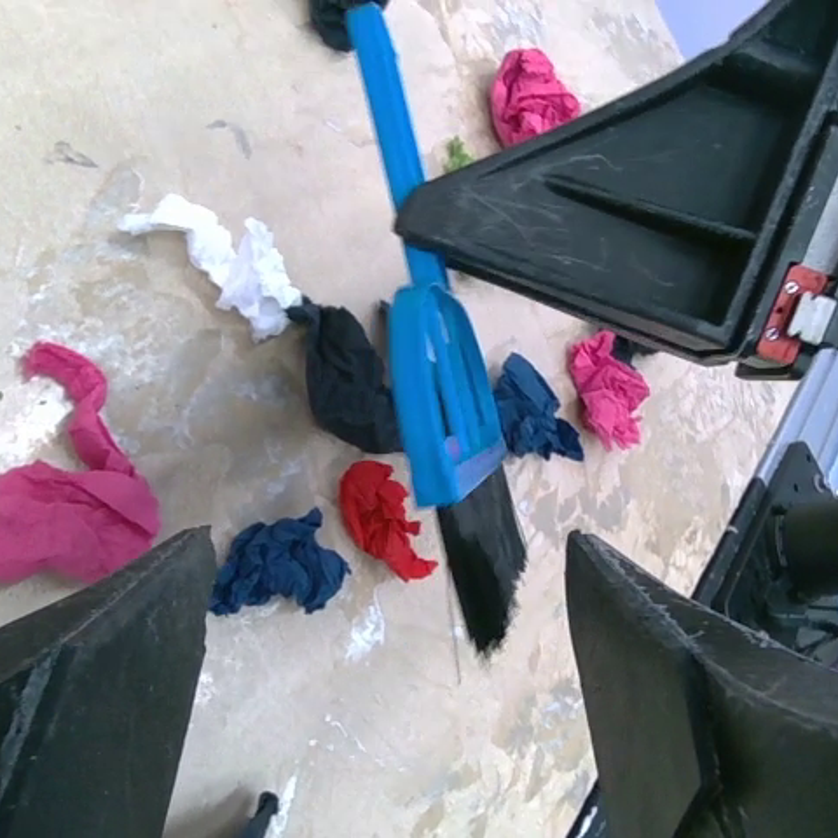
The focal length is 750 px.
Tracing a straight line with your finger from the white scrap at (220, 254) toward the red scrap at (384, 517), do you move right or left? Right.
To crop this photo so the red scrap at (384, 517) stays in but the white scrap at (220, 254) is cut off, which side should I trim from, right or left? Left.
